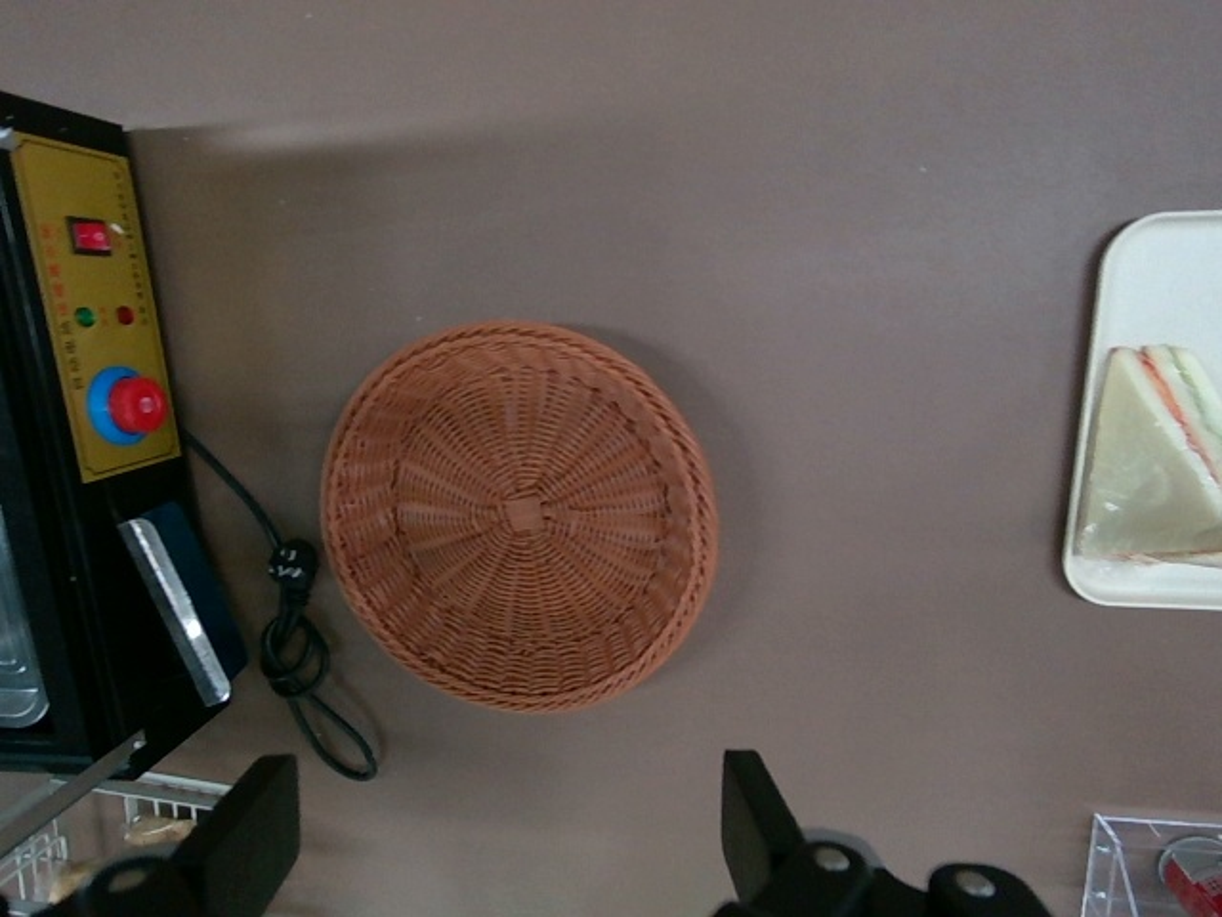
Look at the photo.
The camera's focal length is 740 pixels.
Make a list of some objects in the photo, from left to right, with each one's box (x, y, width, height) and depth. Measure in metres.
black toaster oven: [0, 94, 244, 680]; 0.533 m
brown wicker basket: [323, 323, 395, 388]; 0.574 m
white tray: [1064, 210, 158, 399]; 0.477 m
wrapped sandwich: [1079, 346, 143, 219]; 0.505 m
clear plastic container: [1081, 814, 141, 103]; 0.573 m

